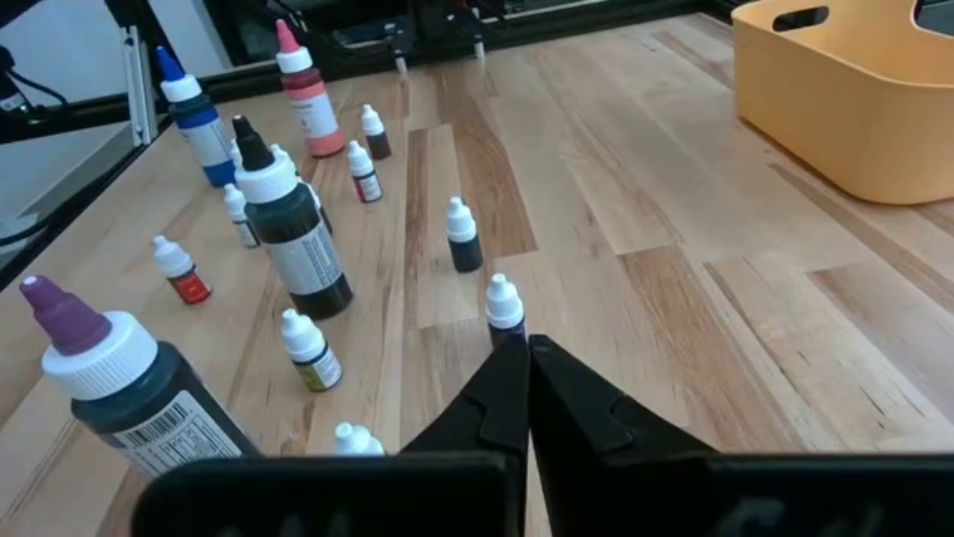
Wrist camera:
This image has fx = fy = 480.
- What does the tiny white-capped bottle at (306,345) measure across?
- Approximately 1.7 cm
